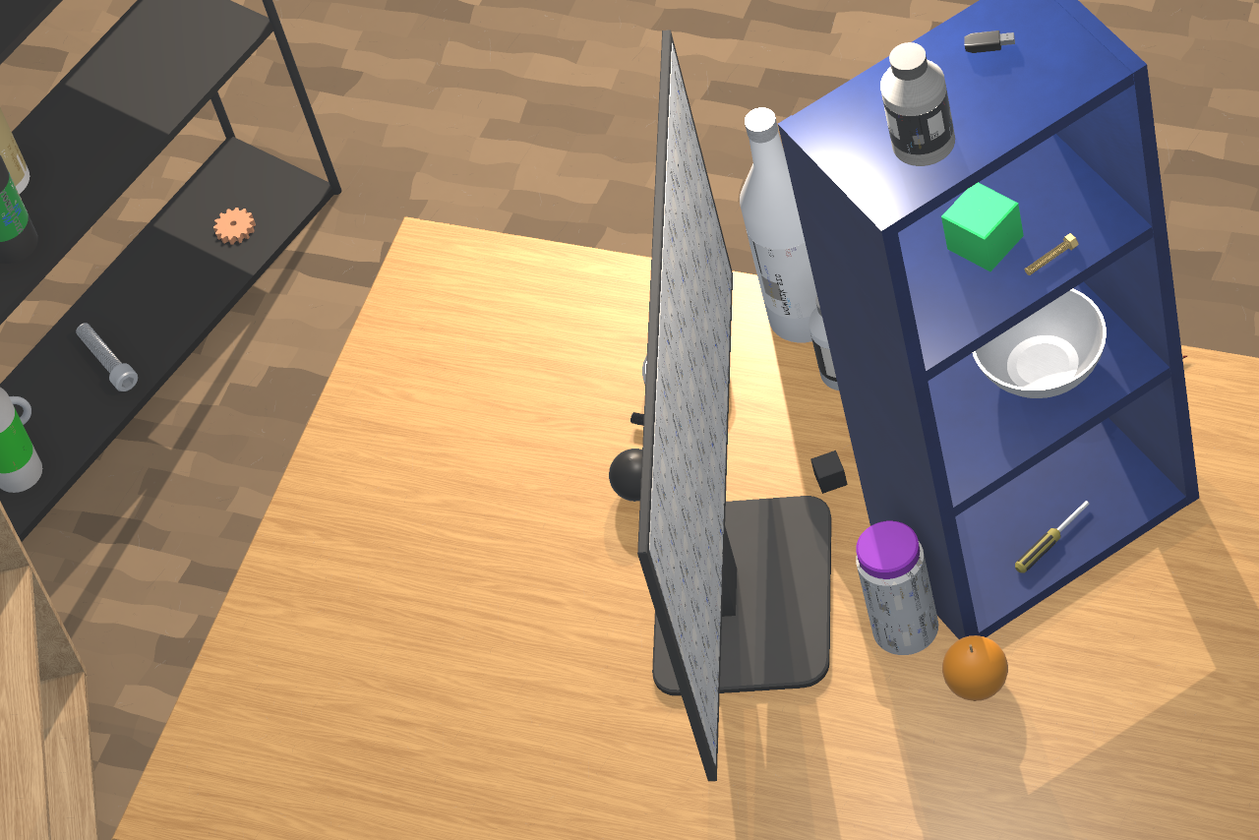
Please give distance of the jar at pixel 896,588 from the monitor at pixel 693,541. [meters] Tell me briefly. -> Looks like 0.24 m.
Depth to the jar at pixel 896,588, please. [meters] Tell me briefly. -> 3.84 m, roughly.
How far is the cube at pixel 983,226 from me, looking through this camera in meters? Answer in a sentence. -> I'd say 3.62 m.
Between the cube at pixel 983,226 and the bottle at pixel 776,232, how far is it in meters? Answer in a sentence. -> It's about 0.46 m.
How far is the point at 926,703 to the point at 300,812 in meters? Tell me briefly. -> Roughly 0.60 m.
Need depth of the point at 926,703 from the camera. [meters] Tell me briefly. -> Looks like 3.90 m.
distance camera the bottle at pixel 776,232
[meters] Tell me briefly. -> 4.05 m from the camera.
